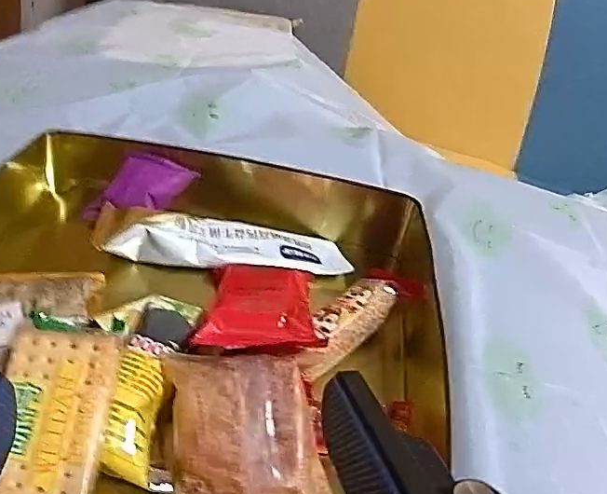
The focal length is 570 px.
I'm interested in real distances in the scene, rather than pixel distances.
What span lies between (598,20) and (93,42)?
94.6 cm

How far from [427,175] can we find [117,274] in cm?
30.9

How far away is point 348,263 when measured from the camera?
40.4 centimetres

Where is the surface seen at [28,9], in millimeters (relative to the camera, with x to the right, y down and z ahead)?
(-750, -676, 1373)

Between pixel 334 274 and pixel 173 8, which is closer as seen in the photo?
pixel 334 274

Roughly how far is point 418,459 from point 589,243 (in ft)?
1.692

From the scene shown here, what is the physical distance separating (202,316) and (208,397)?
0.062 meters

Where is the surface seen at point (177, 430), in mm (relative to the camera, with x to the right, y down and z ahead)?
(-53, 81, 238)

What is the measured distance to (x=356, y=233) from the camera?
1.349 ft

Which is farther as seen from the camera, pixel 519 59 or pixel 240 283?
pixel 519 59

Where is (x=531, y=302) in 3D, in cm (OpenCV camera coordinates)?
(18.0, 4.3, 42.2)

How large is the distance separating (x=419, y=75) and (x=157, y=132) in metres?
0.696

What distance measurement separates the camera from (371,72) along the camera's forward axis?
106.1 cm

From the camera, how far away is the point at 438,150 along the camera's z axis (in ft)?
3.631

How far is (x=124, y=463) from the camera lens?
22.3cm

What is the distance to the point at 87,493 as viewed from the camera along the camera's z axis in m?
0.193

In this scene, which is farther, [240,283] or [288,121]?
[288,121]

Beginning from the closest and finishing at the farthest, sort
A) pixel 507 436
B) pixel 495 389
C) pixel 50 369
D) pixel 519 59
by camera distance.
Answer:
pixel 50 369
pixel 507 436
pixel 495 389
pixel 519 59

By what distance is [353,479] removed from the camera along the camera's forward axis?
0.315 ft

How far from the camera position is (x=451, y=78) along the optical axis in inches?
41.26

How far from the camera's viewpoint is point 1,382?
94 millimetres

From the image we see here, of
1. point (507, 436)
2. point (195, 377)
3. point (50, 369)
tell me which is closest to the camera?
point (50, 369)

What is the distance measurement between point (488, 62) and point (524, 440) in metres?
0.883
